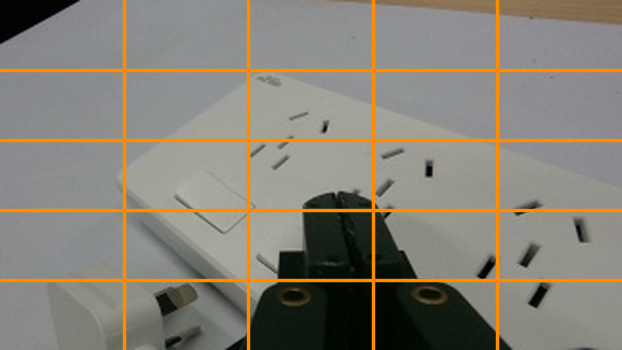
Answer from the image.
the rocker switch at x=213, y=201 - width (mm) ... 15
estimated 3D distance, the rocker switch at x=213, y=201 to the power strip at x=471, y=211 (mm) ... 80
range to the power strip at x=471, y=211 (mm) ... 116
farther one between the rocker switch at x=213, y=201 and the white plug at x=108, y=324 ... rocker switch
